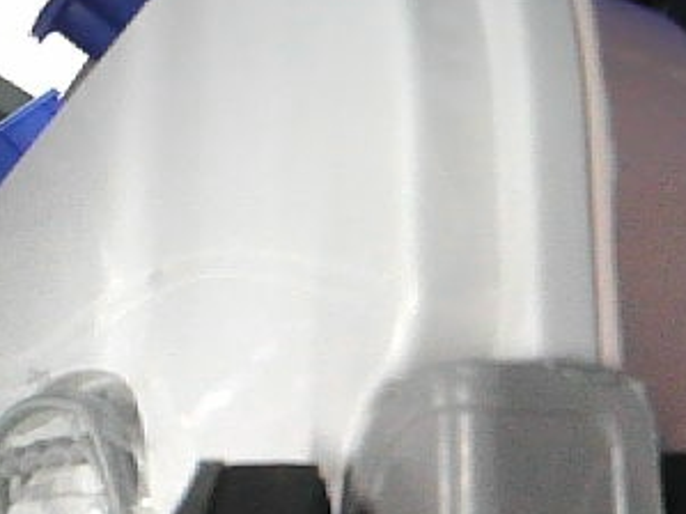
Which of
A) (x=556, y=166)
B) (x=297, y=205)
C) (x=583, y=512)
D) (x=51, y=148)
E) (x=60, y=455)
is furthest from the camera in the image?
(x=51, y=148)

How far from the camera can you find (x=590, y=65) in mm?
130

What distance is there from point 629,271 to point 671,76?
3.3 cm

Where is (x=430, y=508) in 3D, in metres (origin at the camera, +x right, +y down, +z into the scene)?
(0.008, 0.023, 0.103)

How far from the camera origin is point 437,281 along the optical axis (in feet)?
0.409

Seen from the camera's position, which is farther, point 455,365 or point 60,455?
point 60,455

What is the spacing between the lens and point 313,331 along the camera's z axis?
0.464 feet

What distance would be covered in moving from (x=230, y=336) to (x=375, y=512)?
0.182 ft

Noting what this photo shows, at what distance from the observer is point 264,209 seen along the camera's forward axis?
163 millimetres

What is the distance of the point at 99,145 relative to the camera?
0.230 m

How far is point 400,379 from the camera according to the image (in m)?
0.118

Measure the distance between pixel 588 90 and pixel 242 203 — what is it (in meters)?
0.061

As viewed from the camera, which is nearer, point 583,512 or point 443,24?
point 583,512

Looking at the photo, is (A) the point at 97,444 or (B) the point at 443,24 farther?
(A) the point at 97,444

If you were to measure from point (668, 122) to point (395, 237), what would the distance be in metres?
0.052

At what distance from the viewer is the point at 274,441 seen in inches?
5.69

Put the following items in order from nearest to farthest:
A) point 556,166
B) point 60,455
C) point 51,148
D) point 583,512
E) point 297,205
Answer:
point 583,512 → point 556,166 → point 297,205 → point 60,455 → point 51,148

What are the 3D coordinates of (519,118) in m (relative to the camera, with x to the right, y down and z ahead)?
(0.020, -0.016, 0.128)

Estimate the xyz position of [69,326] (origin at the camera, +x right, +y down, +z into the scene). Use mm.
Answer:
(-49, 13, 217)

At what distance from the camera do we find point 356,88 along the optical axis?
14.5 centimetres

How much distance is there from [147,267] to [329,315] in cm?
6.2

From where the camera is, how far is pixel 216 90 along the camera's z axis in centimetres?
18.6
